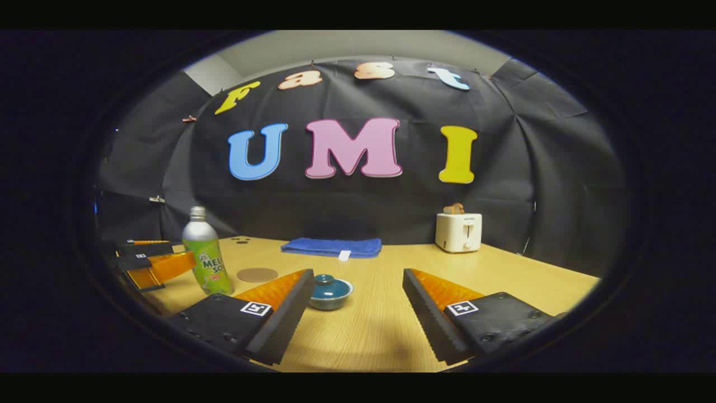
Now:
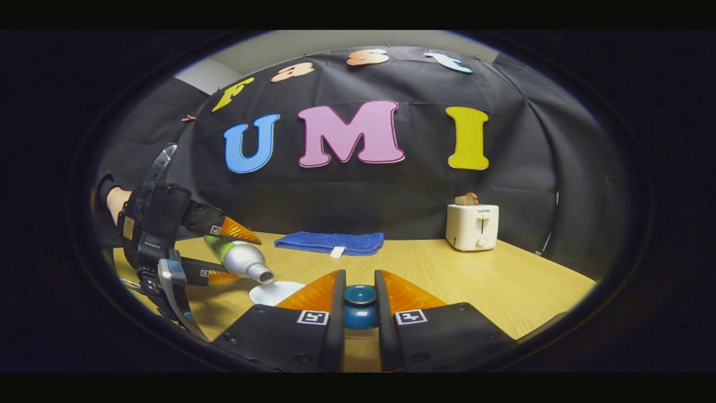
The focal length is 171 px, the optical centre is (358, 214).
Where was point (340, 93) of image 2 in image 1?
[347, 107]
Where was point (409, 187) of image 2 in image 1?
[404, 199]
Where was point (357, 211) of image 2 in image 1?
[358, 219]
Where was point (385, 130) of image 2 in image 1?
[386, 147]
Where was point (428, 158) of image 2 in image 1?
[421, 172]
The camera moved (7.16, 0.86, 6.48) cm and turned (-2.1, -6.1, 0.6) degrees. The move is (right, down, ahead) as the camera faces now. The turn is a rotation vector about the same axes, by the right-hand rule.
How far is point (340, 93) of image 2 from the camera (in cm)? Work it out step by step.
In image 1: (347, 107)
Lens distortion: too large to triangulate
Depth by eye ≈ 46.3 cm
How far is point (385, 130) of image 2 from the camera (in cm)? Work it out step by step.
In image 1: (386, 147)
Lens distortion: too large to triangulate
Depth by eye ≈ 49.0 cm
